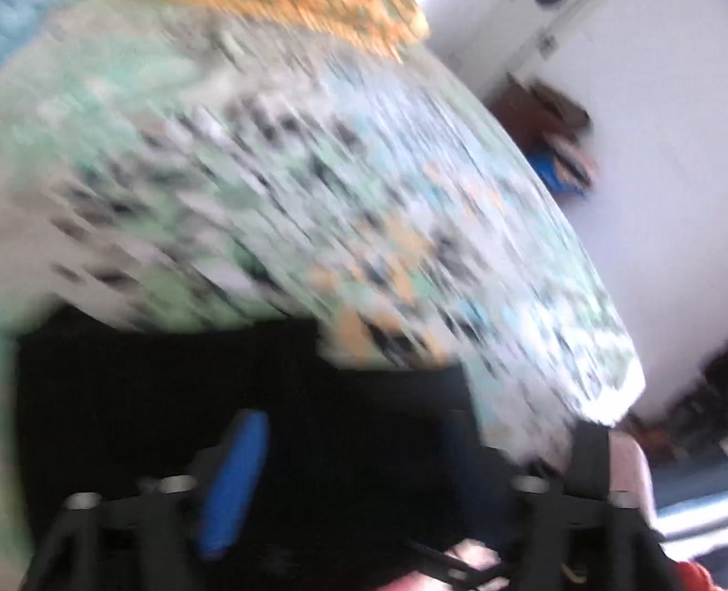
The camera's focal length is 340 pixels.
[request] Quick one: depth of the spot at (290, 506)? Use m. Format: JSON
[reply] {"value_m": 0.204}
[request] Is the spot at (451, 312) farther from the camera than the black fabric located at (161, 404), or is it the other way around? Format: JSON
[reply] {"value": "spot at (451, 312)"}
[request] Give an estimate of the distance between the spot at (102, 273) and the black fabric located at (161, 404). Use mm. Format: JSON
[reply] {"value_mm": 133}
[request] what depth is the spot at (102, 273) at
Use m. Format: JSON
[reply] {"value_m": 0.232}
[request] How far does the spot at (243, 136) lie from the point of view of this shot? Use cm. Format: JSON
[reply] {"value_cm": 40.6}
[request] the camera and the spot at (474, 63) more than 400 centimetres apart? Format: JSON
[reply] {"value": false}
